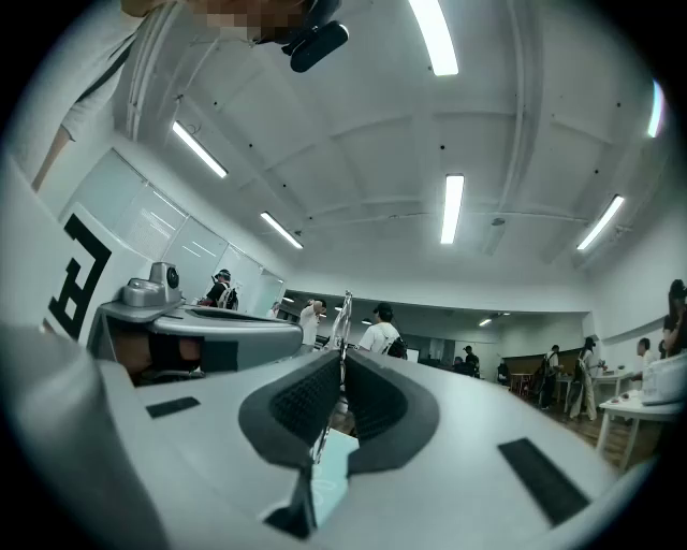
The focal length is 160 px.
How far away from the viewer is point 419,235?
10.799 ft

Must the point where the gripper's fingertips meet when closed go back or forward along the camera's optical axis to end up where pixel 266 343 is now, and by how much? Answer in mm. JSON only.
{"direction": "back", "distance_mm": 21}

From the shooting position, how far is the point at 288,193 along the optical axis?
3.14 metres

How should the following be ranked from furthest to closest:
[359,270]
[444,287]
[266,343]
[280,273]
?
[280,273] > [359,270] > [444,287] > [266,343]

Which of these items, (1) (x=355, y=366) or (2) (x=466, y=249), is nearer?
(1) (x=355, y=366)

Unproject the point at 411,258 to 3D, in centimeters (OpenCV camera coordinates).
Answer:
(150.5, -31.1, 339.0)

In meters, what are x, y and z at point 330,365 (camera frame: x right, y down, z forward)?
(-0.008, 0.058, 0.093)

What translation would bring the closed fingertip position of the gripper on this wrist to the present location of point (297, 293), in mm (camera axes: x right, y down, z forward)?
(-1389, 605, 4758)

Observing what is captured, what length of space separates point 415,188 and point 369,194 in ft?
2.73

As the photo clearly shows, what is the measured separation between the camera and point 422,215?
2.82 metres

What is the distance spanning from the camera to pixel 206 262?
2.92 m

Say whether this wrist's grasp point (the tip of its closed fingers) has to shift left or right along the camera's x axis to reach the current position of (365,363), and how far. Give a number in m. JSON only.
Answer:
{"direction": "right", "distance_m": 0.020}

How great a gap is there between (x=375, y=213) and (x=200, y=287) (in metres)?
4.03

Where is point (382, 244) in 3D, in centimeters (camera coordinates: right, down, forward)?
(95.6, -68.0, 381.9)

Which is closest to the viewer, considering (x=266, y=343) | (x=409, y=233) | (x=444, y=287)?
(x=266, y=343)

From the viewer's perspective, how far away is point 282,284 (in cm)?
477.6

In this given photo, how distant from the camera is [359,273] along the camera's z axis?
3856 mm

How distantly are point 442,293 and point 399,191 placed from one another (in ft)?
6.86

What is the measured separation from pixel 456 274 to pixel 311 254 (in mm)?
3883

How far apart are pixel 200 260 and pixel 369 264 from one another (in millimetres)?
3823

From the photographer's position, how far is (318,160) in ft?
7.78

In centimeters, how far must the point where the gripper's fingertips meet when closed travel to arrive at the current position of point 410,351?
256.4

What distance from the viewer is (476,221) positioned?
2.40 m

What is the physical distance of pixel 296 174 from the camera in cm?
266.8

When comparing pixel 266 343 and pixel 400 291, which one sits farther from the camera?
pixel 400 291

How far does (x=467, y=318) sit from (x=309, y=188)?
5.61 m

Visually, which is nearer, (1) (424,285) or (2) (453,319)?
(1) (424,285)
